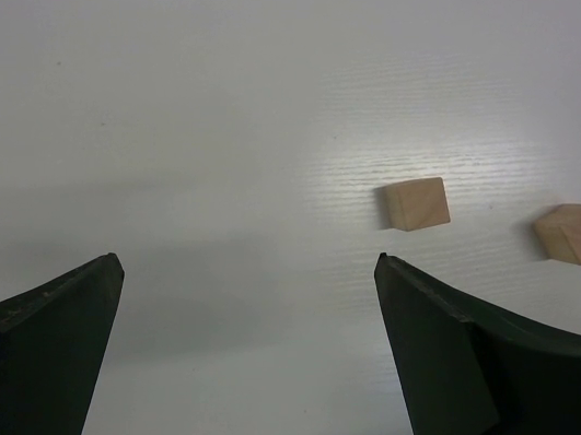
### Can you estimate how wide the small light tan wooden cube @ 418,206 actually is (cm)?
4 cm

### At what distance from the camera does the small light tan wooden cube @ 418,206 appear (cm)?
27 cm

